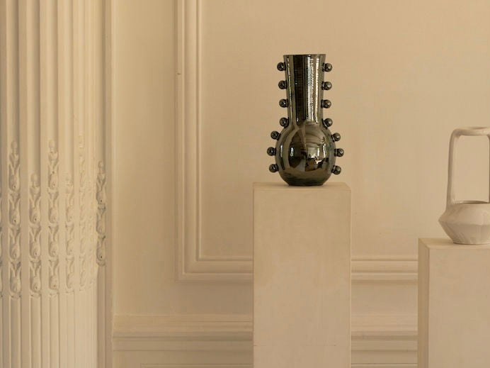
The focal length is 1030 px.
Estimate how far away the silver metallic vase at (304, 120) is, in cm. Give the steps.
Opposite edges: (305, 53), (304, 187)
Real span ~ 36.2 cm
Apparent span = sqrt((305 - 304)**2 + (187 - 53)**2) = 134 px
Depth = focal length * real span / apparent span = 1030 * 36.2 / 134 = 278.3 cm
